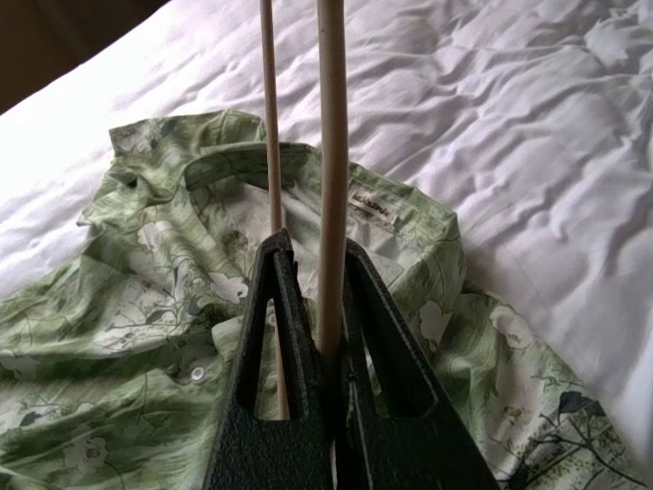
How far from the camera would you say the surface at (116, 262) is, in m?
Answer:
I'd estimate 0.531 m.
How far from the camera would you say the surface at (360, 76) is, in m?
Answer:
I'd estimate 0.644 m.
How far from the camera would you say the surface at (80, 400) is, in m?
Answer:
I'd estimate 0.472 m.
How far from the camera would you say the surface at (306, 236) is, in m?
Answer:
I'd estimate 0.519 m.
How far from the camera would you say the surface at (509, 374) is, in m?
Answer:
I'd estimate 0.380 m.
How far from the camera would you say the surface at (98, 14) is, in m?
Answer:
I'd estimate 1.561 m.
